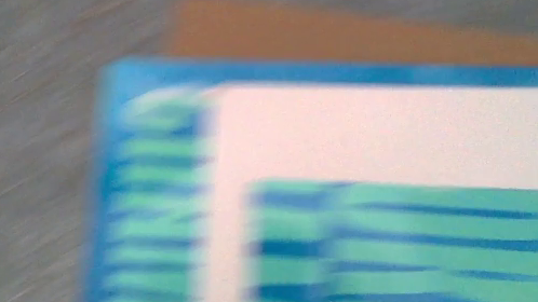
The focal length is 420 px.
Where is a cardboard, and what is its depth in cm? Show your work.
Location: (220, 27)
Opposite edges: (174, 25), (501, 33)
Size in the image = √((501 − 174)² + (33 − 25)²) = 327 px
Actual size ≈ 17.2 cm
Distance = focal length × actual size ÷ size in the image = 420 × 17.2 ÷ 327 = 22.1 cm
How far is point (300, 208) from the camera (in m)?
0.21
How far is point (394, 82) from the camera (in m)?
0.21
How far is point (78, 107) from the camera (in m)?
0.24
